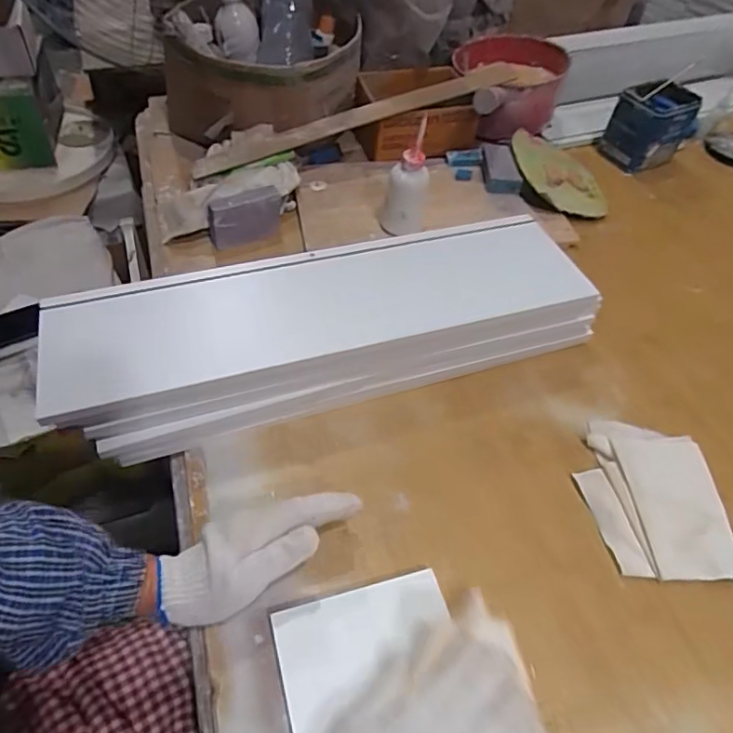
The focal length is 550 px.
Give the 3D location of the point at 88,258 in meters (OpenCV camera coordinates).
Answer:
(-0.593, -0.232, 1.105)

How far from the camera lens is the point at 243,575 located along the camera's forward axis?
0.425m

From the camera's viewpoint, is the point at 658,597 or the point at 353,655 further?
the point at 658,597

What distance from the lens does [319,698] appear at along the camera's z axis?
0.426 meters

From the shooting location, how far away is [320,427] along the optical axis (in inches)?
23.07

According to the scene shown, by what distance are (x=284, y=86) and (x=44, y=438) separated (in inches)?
25.31

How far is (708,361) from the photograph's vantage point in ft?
2.306

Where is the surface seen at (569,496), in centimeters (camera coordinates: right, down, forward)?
(19.8, 12.5, 56.7)

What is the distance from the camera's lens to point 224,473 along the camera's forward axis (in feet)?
1.794

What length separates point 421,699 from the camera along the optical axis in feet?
1.336

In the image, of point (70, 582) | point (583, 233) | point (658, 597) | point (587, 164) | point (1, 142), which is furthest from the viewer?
point (1, 142)

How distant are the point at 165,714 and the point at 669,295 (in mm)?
760

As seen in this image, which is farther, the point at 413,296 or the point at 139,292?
the point at 413,296

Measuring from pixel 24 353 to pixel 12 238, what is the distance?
318 mm

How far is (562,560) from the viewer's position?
0.529 metres

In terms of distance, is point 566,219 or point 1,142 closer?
point 566,219

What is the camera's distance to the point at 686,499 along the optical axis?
565 mm

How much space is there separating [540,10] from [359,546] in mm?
1128

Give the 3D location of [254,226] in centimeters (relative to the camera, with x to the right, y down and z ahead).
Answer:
(-16.5, -20.6, 77.1)

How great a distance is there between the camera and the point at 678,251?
2.734ft

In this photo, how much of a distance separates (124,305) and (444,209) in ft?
1.702

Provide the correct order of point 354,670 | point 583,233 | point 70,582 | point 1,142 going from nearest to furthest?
1. point 70,582
2. point 354,670
3. point 583,233
4. point 1,142

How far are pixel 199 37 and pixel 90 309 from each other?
51.2 centimetres
